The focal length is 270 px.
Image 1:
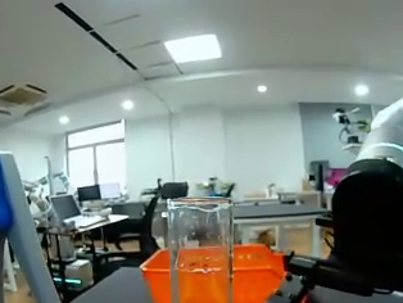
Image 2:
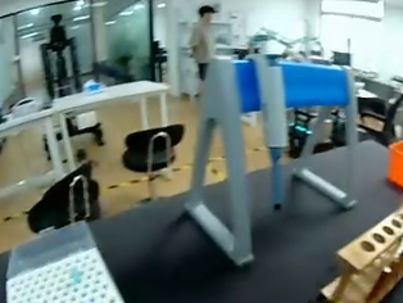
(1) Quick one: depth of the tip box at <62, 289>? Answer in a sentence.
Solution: The estimated depth of the tip box at <62, 289> from the camera is 0.24 m.
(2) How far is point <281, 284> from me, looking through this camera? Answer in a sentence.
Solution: From where the picture was taken, point <281, 284> is about 0.33 m away.
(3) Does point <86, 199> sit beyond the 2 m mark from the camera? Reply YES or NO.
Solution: NO
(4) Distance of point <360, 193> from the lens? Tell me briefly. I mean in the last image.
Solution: Point <360, 193> has a depth from the camera of 0.55 m.
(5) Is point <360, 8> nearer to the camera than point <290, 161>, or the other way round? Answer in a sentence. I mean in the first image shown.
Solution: Of point <360, 8> and point <290, 161>, the one nearer the lens is point <360, 8>.
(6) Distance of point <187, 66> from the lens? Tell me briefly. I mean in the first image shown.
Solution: The distance from the camera to point <187, 66> is 3.79 m.
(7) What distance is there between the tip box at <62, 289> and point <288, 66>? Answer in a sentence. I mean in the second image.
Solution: Between the tip box at <62, 289> and point <288, 66>, the distance is 0.40 m.
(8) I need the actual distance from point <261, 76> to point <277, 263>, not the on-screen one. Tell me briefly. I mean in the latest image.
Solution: The distance separating point <261, 76> and point <277, 263> is roughly 0.26 m.
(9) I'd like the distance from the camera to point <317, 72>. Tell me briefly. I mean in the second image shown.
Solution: The depth at point <317, 72> is 0.40 m.
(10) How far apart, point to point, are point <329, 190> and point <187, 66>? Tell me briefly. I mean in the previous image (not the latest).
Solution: The distance of point <329, 190> from point <187, 66> is about 3.24 m.
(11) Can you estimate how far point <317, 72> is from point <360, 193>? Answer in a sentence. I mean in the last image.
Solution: The segment joining point <360, 193> and point <317, 72> has a length of 0.32 m.
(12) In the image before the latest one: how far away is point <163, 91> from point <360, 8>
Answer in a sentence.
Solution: A straight line from point <360, 8> to point <163, 91> would be 3.24 m long.
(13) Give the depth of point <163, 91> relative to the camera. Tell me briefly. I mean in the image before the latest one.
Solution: From the lens, point <163, 91> is about 4.48 m away.
